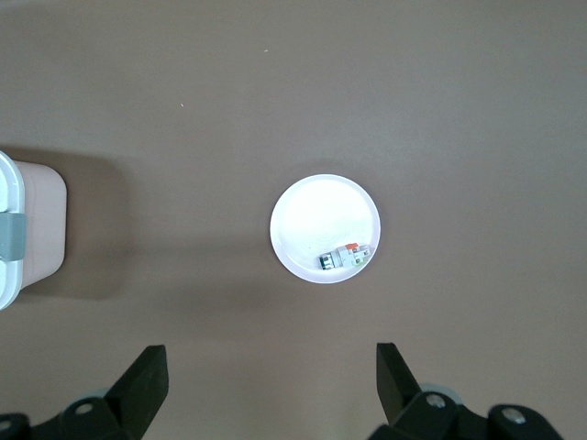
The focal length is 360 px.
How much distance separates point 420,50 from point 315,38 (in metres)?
0.173

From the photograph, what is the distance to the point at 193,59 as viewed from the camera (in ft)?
1.942

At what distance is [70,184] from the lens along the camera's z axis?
2.027 feet

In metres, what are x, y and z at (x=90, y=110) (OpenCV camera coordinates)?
(-0.353, -0.191, 0.605)

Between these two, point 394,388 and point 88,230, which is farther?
point 88,230

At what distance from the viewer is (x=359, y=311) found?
24.70 inches

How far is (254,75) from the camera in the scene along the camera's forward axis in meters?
0.592

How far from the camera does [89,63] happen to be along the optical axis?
1.960ft

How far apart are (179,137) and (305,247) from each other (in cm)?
28.8

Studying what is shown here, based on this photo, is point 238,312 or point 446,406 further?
point 238,312

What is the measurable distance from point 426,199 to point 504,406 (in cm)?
53.9

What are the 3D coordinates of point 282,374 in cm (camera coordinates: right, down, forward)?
(-2.3, 27.8, 64.3)

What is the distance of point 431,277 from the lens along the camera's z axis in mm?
618

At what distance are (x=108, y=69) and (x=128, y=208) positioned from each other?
0.783 ft

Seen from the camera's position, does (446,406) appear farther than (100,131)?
No

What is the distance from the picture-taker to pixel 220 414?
0.654 metres

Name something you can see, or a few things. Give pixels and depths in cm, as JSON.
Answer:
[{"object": "plate", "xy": [316, 211], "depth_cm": 60.8}]

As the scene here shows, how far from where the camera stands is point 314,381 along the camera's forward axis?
0.643 meters
